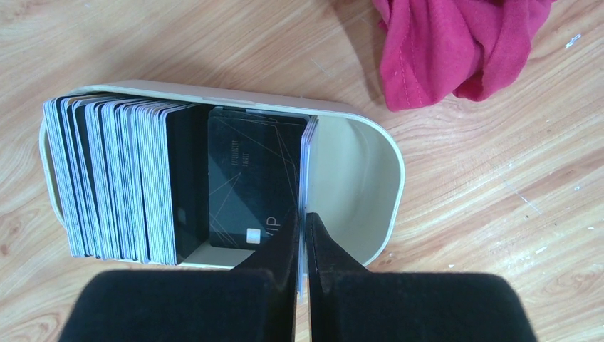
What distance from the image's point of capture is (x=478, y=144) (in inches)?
8.06

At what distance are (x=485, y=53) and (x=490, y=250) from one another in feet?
0.547

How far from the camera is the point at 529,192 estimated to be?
0.219 meters

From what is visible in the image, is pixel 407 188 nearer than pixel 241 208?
No

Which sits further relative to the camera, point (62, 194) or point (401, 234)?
point (401, 234)

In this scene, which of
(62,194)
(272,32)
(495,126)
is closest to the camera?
(62,194)

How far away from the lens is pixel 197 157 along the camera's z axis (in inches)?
6.46

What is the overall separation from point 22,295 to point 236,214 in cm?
21.1

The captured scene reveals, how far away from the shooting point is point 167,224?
15.9 cm

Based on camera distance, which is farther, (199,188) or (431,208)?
(431,208)

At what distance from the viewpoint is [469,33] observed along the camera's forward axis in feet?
0.444

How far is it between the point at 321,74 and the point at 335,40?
0.81 inches

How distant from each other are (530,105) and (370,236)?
134 mm

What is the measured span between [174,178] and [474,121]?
0.185 m

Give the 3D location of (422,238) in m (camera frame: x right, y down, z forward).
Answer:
(0.087, 0.049, 0.233)

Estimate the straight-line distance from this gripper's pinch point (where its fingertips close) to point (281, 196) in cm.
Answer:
3.2

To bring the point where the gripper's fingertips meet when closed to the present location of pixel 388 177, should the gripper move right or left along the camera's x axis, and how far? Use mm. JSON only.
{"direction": "right", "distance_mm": 47}

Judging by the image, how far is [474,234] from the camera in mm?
233

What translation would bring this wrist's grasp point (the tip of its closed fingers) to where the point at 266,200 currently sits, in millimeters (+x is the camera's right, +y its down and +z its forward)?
(-23, -3, 30)

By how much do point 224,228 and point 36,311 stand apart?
202 millimetres

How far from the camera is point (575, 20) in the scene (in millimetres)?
176

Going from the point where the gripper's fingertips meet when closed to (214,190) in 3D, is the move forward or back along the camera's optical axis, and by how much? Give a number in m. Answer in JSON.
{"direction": "forward", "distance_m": 0.029}

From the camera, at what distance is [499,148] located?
20.6cm

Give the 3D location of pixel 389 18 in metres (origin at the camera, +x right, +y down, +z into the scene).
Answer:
(0.037, -0.070, 0.137)

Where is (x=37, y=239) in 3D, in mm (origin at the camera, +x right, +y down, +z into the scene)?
(-200, 49, 225)

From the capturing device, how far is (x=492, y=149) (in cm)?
20.6

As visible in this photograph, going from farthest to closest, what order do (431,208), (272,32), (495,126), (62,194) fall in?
(431,208)
(495,126)
(272,32)
(62,194)
